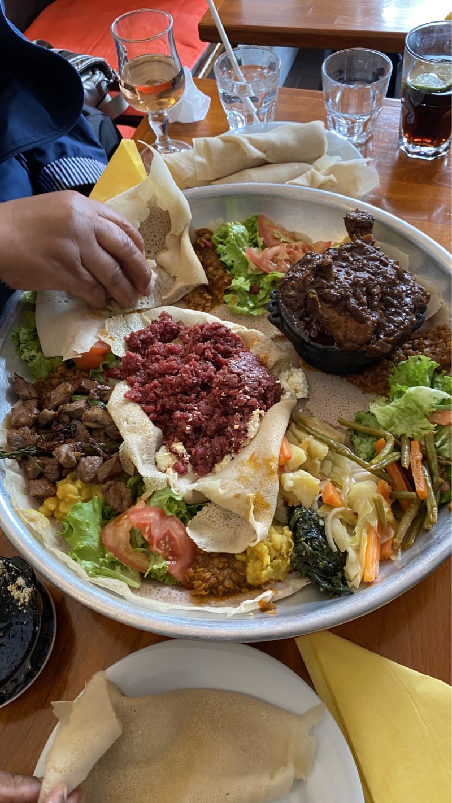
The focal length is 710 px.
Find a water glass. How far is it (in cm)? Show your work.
Location: (355, 91)
Endpoints: (349, 141), (360, 47)
Size in the image = sqrt((360 - 349)^2 + (141 - 47)^2) = 95 px
Actual size: about 10.4 cm
Depth = focal length * actual size / size in the image = 710 * 10.4 / 95 = 77.7 cm
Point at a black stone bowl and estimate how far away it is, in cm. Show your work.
Location: (324, 351)
Endpoints: (270, 322), (387, 356)
Size in the image = sqrt((387 - 270)^2 + (356 - 322)^2) = 122 px
Actual size: about 11.0 cm
Depth = focal length * actual size / size in the image = 710 * 11.0 / 122 = 64.0 cm
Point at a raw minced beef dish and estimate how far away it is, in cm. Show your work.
Location: (198, 388)
Endpoints: (143, 330), (246, 441)
Size in the image = sqrt((246 - 143)^2 + (441 - 330)^2) = 151 px
Actual size: about 13.8 cm
Depth = focal length * actual size / size in the image = 710 * 13.8 / 151 = 64.9 cm
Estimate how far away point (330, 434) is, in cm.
62.5
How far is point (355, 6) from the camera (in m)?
0.92
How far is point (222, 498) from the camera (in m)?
0.58
